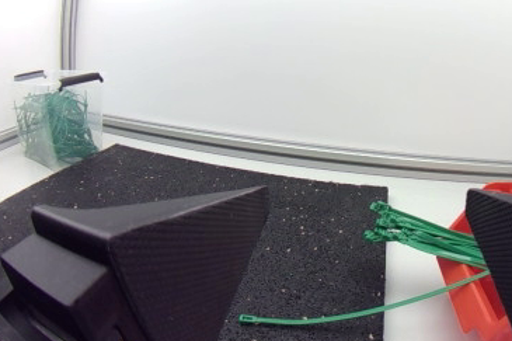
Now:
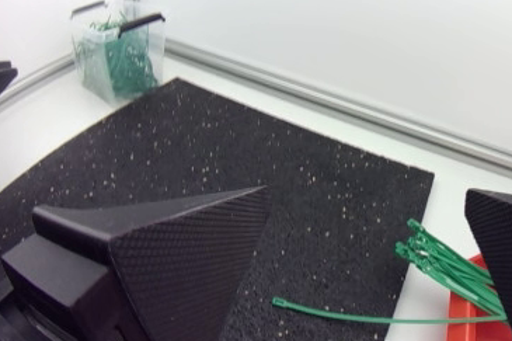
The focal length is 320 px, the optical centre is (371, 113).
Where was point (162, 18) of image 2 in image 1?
[99, 78]
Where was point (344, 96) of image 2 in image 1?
[282, 140]
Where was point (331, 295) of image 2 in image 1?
[307, 304]
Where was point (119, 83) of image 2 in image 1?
[61, 144]
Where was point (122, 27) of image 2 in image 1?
[63, 81]
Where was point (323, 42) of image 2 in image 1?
[254, 90]
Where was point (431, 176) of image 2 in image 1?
[384, 189]
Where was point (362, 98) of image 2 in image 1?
[300, 139]
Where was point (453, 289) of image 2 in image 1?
[441, 255]
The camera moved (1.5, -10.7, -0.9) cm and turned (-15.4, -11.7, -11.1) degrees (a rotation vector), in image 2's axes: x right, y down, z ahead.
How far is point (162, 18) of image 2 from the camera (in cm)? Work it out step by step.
In image 1: (99, 78)
Lens distortion: too large to triangulate
Depth by eye ~ 51.7 cm
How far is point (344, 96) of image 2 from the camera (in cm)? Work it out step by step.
In image 1: (282, 140)
Lens distortion: small
With the camera's turn undone = (282, 140) rotated by (15.4, 11.7, 11.1) degrees = (353, 43)
Parallax in y = 43 - 96 = -53 px
Pixels from centre = 43 - 113 = -70 px
Depth = (focal length * move down - pixels from centre * move ahead) / parallax = (320 * (-10.7) - (-70) * (-0.9)) / (-53) = (-3424 - 63) / (-53) = -3487 / (-53) = 65.8 cm
